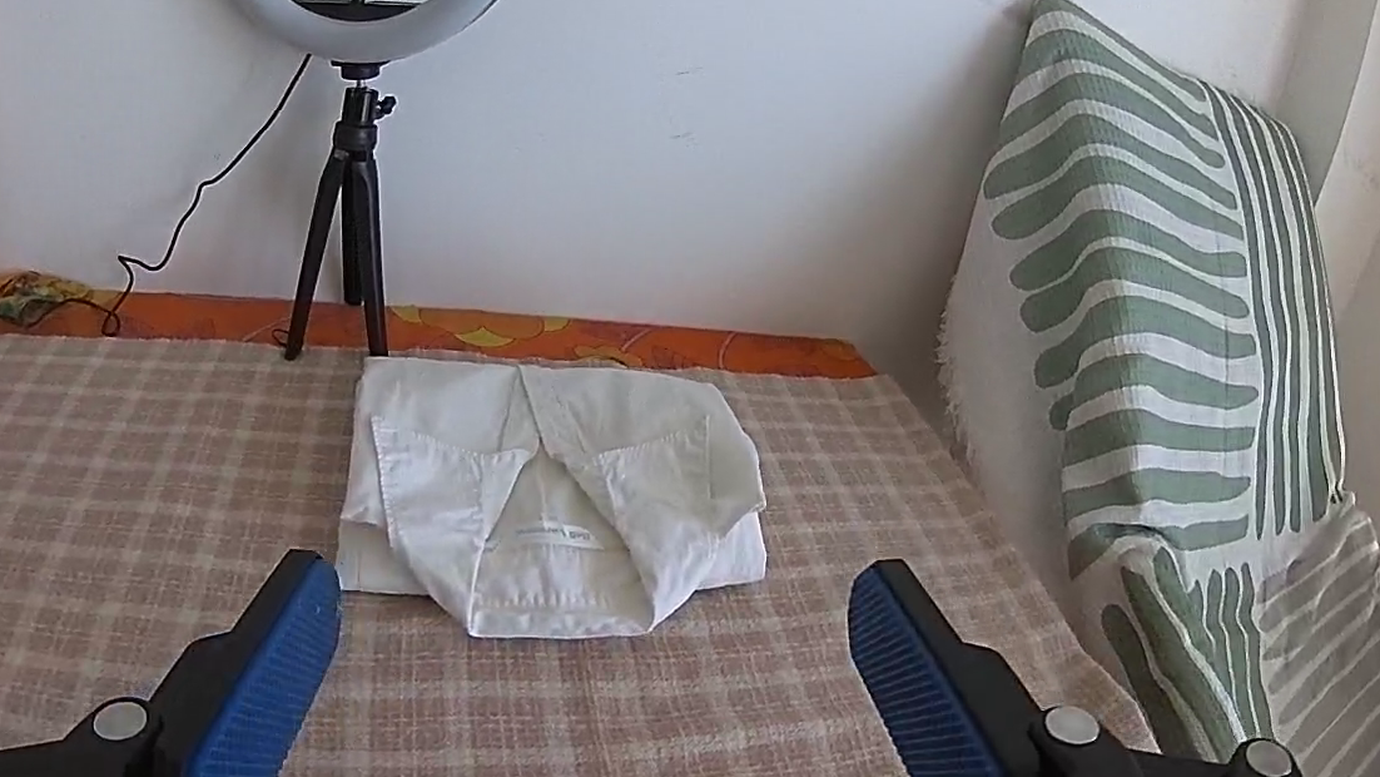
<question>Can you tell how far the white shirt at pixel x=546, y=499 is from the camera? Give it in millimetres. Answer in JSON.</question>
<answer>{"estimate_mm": 437}</answer>
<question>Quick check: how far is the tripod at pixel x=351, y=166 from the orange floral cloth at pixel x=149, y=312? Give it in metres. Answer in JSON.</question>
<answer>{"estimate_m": 0.230}</answer>
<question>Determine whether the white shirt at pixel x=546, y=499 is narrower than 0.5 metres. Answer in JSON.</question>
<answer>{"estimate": true}</answer>
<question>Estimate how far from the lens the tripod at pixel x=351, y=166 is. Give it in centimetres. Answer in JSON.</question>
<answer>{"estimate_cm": 51.0}</answer>
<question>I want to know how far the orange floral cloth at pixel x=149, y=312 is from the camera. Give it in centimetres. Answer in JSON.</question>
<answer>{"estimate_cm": 57.1}</answer>
